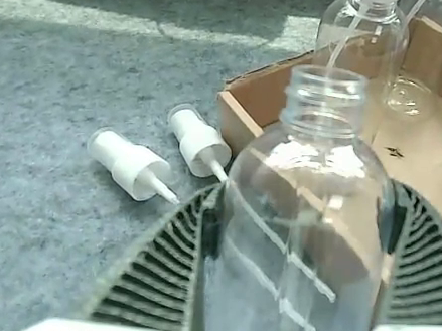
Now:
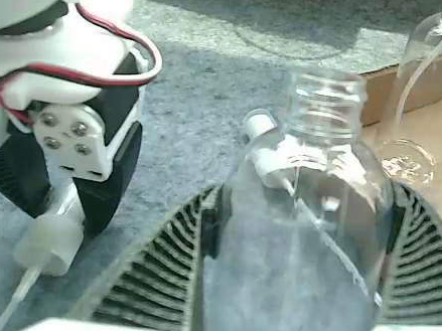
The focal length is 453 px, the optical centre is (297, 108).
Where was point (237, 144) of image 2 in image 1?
[163, 143]
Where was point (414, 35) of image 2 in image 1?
[325, 18]
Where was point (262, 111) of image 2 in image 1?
[186, 107]
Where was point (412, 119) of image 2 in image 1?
hidden
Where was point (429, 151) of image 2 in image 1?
hidden
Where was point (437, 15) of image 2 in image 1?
out of view
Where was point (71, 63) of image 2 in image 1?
out of view
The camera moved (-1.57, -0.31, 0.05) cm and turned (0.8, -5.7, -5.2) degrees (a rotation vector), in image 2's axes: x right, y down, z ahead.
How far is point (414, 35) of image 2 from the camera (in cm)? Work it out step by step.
Same point in image 1: (325, 18)
Lens distortion: small
With the camera's turn undone = (325, 18) rotated by (-0.8, 5.7, 5.2) degrees = (378, 28)
Parallax in x = 378 − 414 = -36 px
Pixels from centre = 378 − 297 = 81 px
Depth = (focal length × move right − pixels from centre × move ahead) / parallax = (453 × (-1.57) − 81 × 0.05) / (-36) = (-711.21 − 4.05) / (-36) = -715.26 / (-36) = 19.9 cm
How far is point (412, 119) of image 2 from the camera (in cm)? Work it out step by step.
Same point in image 1: hidden, so can't triangulate
Estimated depth ≈ 22.1 cm
